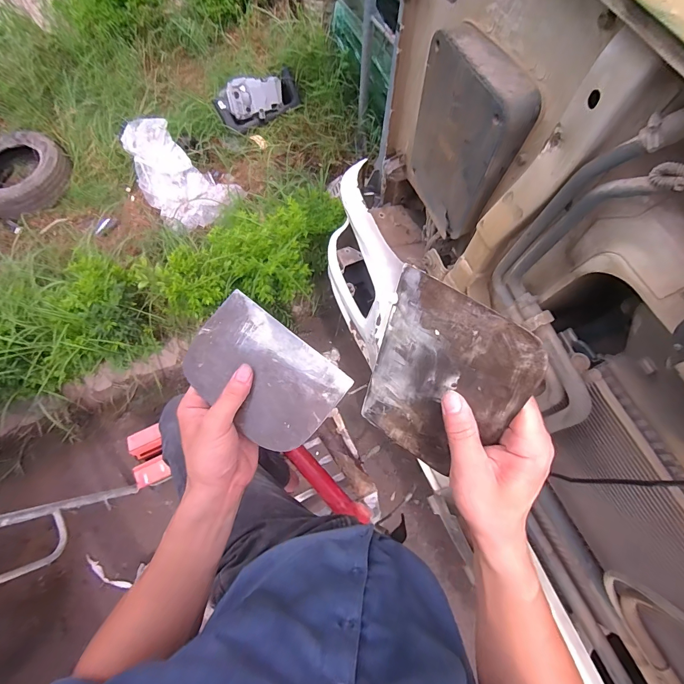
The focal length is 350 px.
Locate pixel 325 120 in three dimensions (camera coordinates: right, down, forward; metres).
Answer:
(-0.109, -1.536, 2.423)

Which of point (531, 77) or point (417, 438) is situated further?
point (531, 77)

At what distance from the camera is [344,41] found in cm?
216.4

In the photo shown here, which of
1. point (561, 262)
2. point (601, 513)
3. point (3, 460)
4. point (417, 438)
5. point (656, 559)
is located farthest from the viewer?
point (3, 460)

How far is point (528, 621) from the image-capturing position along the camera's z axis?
0.931 feet

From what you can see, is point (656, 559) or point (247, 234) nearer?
point (656, 559)

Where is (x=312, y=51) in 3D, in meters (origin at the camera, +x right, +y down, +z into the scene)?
(-0.187, -1.847, 2.210)

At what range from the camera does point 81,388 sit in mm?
2036

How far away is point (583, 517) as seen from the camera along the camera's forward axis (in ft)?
2.594

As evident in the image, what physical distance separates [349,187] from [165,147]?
1853 mm

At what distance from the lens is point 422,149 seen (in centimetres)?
74.6

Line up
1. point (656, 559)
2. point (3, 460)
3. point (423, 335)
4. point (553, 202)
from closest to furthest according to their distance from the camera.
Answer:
point (423, 335), point (553, 202), point (656, 559), point (3, 460)

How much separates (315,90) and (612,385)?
259.3 cm

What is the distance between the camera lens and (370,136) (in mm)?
2336

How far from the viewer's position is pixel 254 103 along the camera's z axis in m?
2.415

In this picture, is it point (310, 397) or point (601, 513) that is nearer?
point (310, 397)

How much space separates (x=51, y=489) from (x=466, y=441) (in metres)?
2.487

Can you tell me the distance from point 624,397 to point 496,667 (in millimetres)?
471

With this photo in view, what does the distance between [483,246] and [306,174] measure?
2038mm

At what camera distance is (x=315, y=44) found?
218.4 cm

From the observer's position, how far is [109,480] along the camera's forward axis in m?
2.025

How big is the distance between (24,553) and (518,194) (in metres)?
2.670

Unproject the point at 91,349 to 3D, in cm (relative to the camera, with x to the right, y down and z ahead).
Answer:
(-131.7, 3.8, 187.5)
